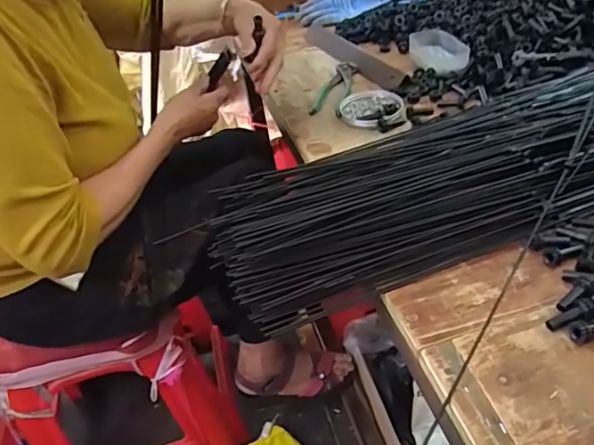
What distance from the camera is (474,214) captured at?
50.6 cm

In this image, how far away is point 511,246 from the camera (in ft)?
1.617

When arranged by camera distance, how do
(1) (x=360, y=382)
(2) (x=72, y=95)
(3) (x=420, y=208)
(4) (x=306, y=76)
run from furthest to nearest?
(1) (x=360, y=382)
(4) (x=306, y=76)
(2) (x=72, y=95)
(3) (x=420, y=208)

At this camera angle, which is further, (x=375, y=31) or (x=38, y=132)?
(x=375, y=31)

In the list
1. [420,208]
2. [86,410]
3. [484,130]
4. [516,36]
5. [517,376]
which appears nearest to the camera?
[517,376]

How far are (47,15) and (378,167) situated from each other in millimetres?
475

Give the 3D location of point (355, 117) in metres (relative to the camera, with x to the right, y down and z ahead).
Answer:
(0.083, -0.148, 0.727)

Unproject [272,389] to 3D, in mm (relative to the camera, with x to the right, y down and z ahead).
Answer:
(-45, 319, 994)

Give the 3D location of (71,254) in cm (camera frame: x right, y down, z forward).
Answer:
(-26.7, 3.8, 63.0)

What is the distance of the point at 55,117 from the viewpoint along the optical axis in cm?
62.4

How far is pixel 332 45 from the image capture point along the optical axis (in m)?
0.943

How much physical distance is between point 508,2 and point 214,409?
936mm

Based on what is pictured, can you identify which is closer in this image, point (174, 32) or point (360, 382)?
point (174, 32)

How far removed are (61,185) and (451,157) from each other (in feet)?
1.438

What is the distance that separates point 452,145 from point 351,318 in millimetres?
601

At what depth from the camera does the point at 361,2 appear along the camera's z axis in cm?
104.8

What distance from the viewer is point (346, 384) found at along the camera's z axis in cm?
104.4

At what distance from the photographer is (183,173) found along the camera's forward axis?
2.871 ft

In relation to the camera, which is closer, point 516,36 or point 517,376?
point 517,376

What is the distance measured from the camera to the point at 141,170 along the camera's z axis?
2.368 feet

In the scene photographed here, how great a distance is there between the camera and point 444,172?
0.532 m

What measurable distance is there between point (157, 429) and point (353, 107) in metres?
0.949

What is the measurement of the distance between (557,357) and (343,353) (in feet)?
2.297
